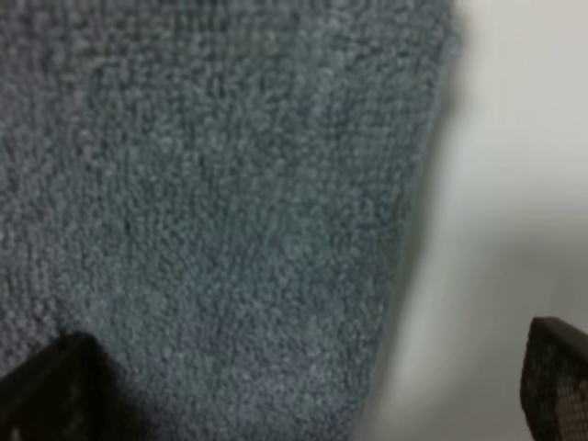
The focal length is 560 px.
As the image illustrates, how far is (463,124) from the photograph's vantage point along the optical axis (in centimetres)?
11.1

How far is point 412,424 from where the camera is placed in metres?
0.134

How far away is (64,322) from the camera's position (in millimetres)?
112

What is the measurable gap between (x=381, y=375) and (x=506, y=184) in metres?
0.051

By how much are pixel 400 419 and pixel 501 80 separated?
0.080m

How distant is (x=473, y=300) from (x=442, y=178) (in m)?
0.029

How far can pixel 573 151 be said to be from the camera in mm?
113

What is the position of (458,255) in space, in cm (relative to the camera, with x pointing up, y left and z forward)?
(-0.7, -3.5, 12.0)

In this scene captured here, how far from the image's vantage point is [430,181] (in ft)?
0.375

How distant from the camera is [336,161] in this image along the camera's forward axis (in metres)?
0.105

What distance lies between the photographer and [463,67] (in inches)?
4.21

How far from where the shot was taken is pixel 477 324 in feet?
0.408

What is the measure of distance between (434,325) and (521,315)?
0.062 ft

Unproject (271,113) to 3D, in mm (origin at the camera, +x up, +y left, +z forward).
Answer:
(20, 5, 103)

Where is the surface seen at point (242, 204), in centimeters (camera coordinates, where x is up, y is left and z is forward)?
(0.3, 1.0, 10.7)

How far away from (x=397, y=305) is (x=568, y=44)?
6.2cm

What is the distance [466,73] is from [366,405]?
3.02 inches

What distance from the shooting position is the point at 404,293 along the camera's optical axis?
0.123 meters
